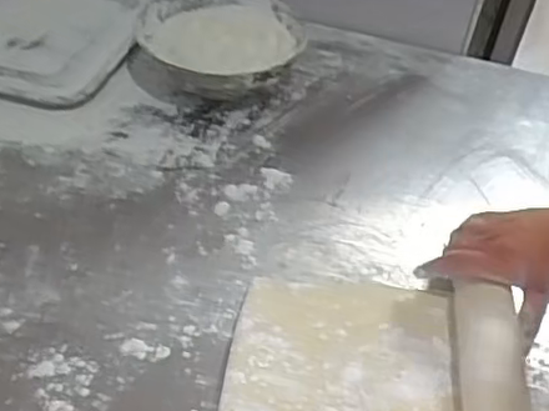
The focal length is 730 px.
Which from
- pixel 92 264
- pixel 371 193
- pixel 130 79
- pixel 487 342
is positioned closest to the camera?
pixel 487 342

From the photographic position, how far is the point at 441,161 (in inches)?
32.12

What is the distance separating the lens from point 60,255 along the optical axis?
2.178ft

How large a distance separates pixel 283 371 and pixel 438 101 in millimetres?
456

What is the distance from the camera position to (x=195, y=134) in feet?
2.683

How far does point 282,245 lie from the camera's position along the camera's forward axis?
2.246ft

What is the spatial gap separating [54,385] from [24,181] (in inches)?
10.26

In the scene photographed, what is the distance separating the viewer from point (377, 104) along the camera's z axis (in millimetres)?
879

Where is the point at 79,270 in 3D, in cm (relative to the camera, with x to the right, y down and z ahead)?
(-17.4, 5.8, 65.0)

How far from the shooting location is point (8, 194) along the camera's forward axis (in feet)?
2.378

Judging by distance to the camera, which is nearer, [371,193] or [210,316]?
[210,316]

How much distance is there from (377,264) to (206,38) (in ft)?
1.267

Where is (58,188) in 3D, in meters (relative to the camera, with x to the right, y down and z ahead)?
(-0.217, -0.017, 0.737)

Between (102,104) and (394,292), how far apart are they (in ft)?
1.326

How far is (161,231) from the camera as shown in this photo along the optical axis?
0.691 meters

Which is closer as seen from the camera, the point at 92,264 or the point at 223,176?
the point at 92,264

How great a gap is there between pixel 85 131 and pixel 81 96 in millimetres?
48

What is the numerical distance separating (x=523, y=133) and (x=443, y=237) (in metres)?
0.235

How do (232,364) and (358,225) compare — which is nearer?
(232,364)

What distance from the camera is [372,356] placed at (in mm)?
593

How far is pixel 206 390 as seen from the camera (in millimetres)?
559

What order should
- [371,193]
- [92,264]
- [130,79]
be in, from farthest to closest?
[130,79], [371,193], [92,264]

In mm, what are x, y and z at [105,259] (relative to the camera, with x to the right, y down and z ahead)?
(-153, 49, 663)
